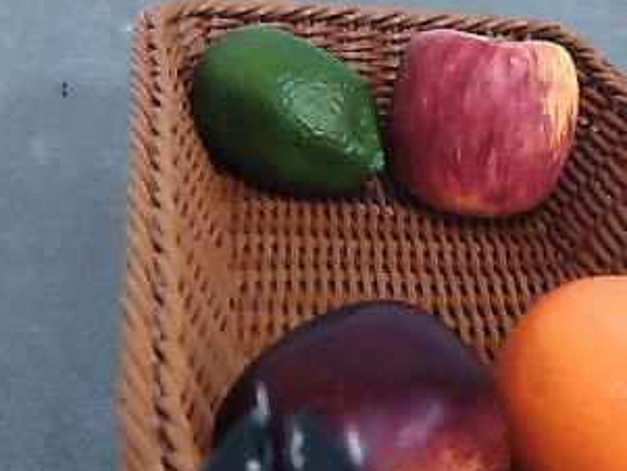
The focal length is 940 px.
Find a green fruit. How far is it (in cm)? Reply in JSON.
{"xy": [286, 115], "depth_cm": 34.7}
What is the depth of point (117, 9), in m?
0.546
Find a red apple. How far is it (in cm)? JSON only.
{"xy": [484, 109], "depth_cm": 33.5}
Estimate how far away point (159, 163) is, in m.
0.282
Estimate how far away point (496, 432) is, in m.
0.210
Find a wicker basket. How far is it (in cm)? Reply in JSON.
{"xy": [230, 261], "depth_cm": 33.1}
